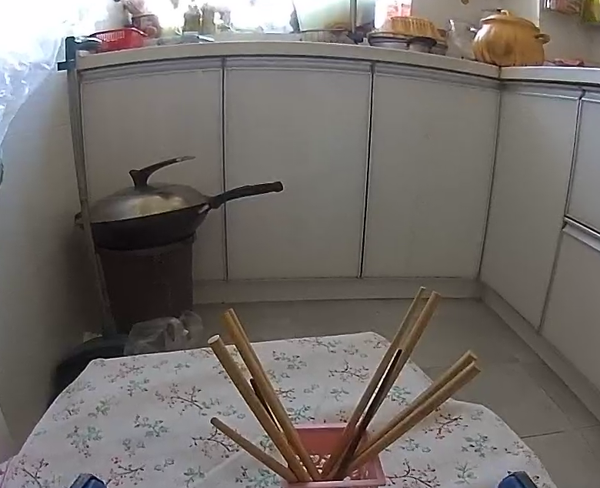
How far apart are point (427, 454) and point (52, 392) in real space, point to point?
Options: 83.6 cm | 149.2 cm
83.6 cm
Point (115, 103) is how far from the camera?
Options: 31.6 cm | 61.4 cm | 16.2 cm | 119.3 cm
119.3 cm
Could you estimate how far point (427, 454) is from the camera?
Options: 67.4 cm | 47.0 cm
47.0 cm
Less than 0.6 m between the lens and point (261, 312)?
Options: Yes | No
No
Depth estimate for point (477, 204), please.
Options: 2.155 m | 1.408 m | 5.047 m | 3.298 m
1.408 m
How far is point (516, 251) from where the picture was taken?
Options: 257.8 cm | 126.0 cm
126.0 cm
